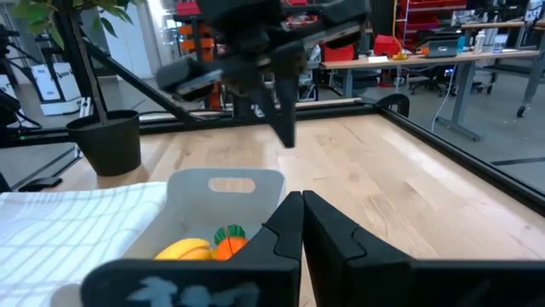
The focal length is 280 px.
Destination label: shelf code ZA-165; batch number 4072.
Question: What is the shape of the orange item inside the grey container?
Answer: Round.

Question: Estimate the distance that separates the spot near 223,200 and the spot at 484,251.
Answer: 0.288 meters

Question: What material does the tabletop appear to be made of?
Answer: Light-colored wood.

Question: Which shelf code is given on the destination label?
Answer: ZA-165.

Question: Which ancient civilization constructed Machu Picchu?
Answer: Machu Picchu was constructed by the Inca civilization.

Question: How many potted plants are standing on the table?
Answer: One.

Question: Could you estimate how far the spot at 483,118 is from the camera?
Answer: 2.760 meters

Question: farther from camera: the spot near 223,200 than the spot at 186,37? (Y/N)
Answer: N

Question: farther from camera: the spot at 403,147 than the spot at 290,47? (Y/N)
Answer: Y

